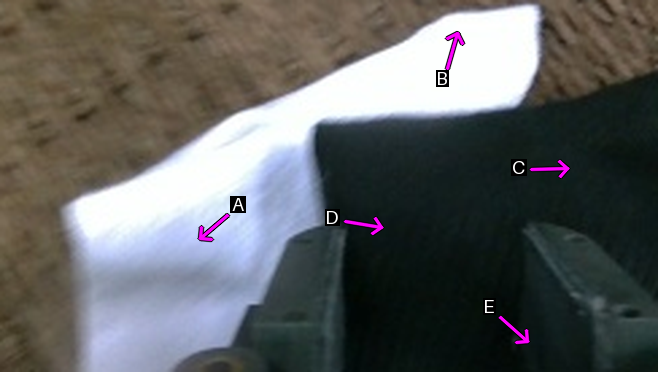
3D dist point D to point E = 3.4 cm
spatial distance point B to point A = 6.9 cm
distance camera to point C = 11.4 cm
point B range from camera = 12.7 cm
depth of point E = 9.6 cm
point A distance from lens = 11.0 cm
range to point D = 11.2 cm
